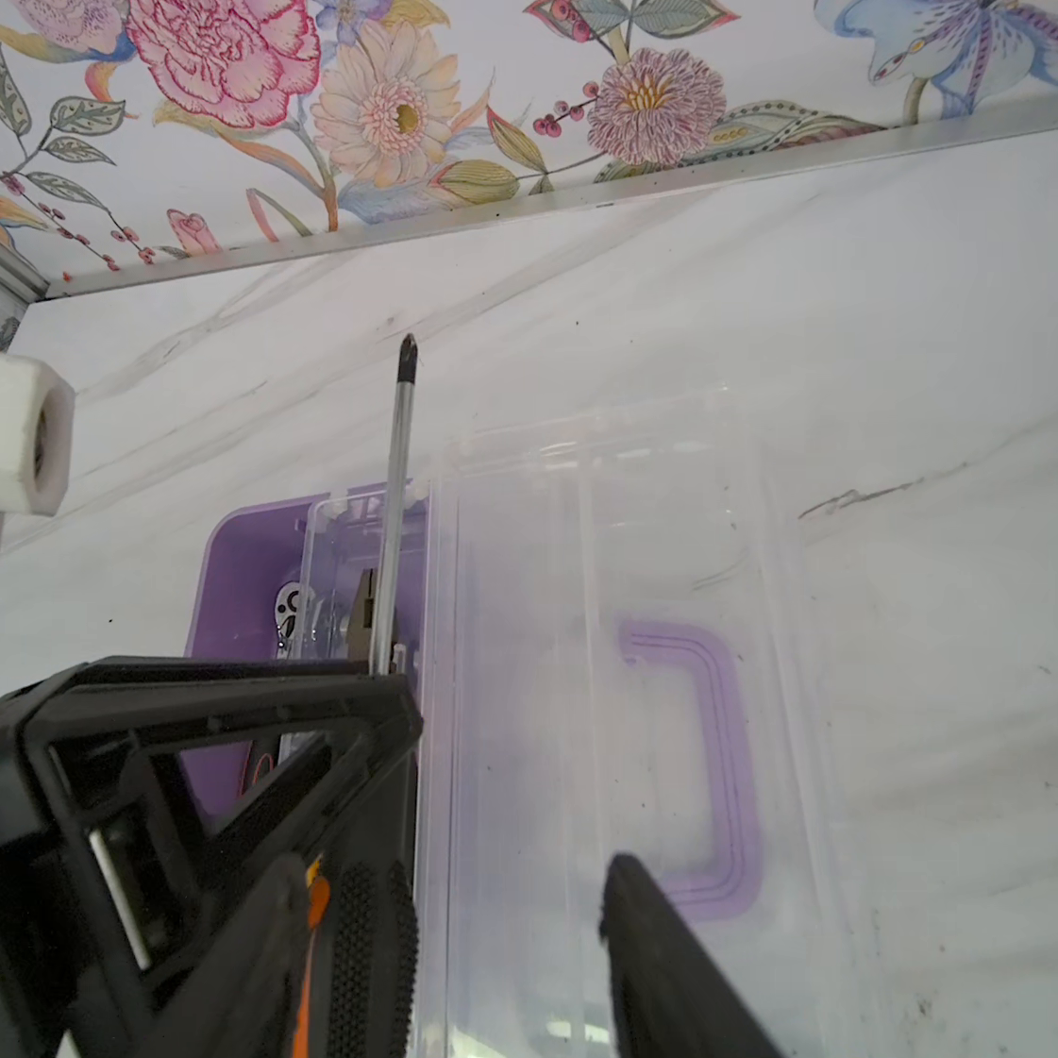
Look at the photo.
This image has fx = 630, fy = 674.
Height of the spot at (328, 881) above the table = 7.8 inches
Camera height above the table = 13.6 inches
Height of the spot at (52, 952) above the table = 9.8 inches
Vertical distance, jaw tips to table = 9.8 inches
